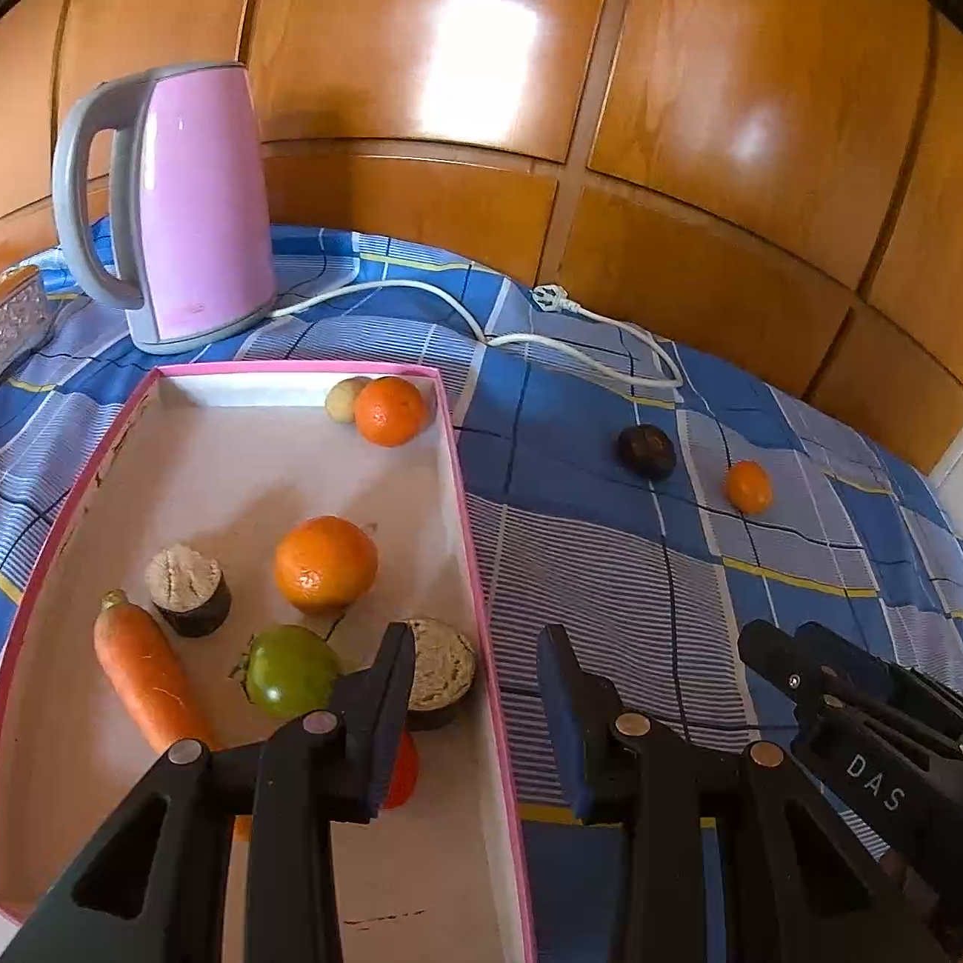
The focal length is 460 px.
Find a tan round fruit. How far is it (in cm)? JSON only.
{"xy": [338, 402], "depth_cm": 24.7}
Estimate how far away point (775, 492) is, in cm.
30.8
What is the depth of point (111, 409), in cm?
24.2
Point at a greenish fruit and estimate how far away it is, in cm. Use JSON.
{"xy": [290, 667], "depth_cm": 13.2}
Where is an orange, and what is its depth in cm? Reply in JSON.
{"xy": [327, 563], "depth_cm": 15.5}
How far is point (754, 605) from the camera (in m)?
0.23
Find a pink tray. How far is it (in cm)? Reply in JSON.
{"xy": [215, 459], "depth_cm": 22.2}
